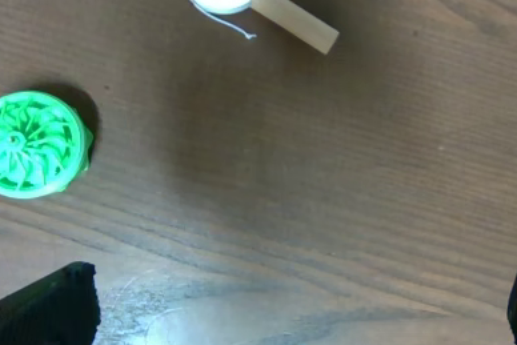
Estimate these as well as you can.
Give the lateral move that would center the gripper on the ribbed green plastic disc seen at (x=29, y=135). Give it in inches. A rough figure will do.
Left 5 in.
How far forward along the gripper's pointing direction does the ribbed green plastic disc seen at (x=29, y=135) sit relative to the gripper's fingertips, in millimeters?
Roughly 114 mm.
